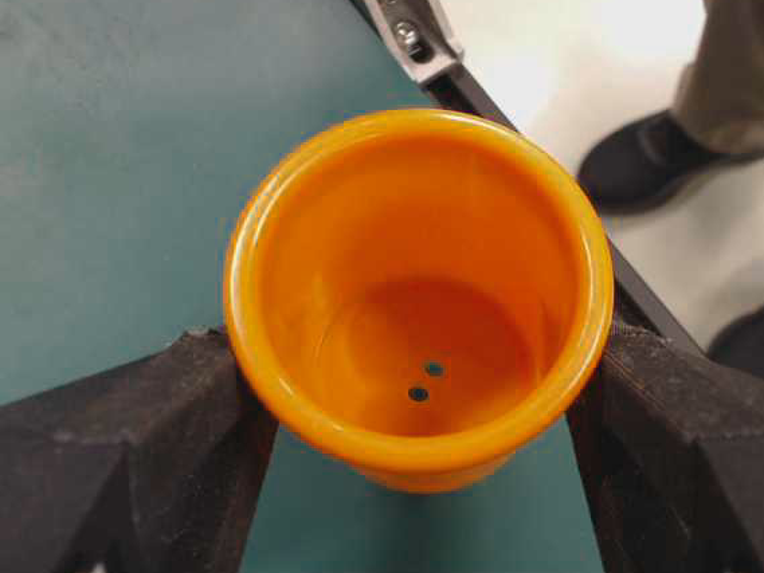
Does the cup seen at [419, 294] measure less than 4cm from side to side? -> No.
